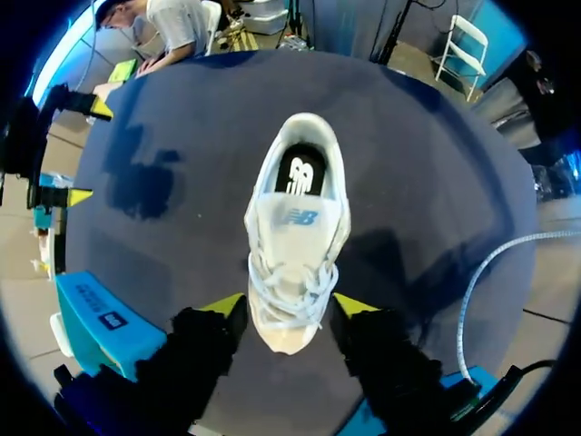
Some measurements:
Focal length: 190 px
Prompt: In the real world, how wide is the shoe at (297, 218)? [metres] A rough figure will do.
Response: 0.09

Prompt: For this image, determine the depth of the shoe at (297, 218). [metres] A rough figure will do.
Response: 0.17

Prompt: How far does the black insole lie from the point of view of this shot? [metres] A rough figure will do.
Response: 0.20

